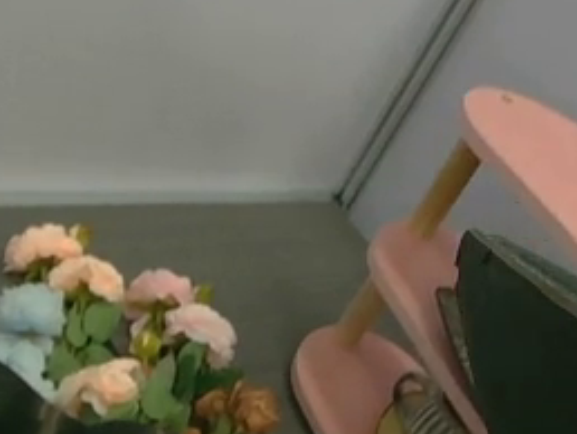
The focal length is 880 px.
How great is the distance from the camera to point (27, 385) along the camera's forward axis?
671 mm

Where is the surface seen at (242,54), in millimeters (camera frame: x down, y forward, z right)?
(-193, 1034, -55)

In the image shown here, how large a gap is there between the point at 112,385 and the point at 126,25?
1.270 ft

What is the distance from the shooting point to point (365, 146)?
4.182 ft

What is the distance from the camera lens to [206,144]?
3.635 ft

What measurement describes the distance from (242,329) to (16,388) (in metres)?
0.349

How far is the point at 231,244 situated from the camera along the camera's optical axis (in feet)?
3.558

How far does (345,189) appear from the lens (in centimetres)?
129.5

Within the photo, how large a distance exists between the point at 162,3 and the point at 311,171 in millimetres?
414

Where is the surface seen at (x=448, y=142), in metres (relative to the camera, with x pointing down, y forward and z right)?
(-0.101, 1.185, 0.211)

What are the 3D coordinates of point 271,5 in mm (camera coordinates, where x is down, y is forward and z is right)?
(-245, 1003, -20)

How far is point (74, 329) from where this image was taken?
817 millimetres

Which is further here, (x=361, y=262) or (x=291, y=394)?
(x=361, y=262)

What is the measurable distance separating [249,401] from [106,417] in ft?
0.430

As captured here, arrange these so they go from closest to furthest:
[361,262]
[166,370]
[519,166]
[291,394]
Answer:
[519,166]
[166,370]
[291,394]
[361,262]

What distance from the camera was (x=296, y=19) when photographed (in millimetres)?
1037

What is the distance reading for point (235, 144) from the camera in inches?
44.75

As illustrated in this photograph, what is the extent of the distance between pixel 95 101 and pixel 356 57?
36.3 cm

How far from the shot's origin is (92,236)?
38.61 inches

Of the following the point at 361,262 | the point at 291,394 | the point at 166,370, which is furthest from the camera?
the point at 361,262

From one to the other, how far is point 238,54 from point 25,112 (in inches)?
10.24

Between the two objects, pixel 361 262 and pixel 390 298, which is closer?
pixel 390 298

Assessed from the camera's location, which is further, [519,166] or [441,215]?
[441,215]
